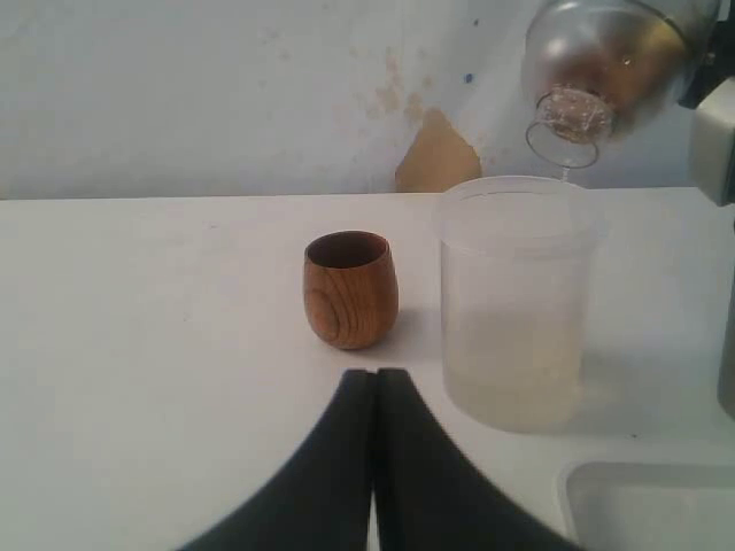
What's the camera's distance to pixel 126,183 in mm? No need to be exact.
Roughly 760 mm.
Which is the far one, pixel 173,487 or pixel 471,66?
Pixel 471,66.
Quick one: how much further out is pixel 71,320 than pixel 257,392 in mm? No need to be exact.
Roughly 88 mm.
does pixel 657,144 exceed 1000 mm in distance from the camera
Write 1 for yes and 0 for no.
0
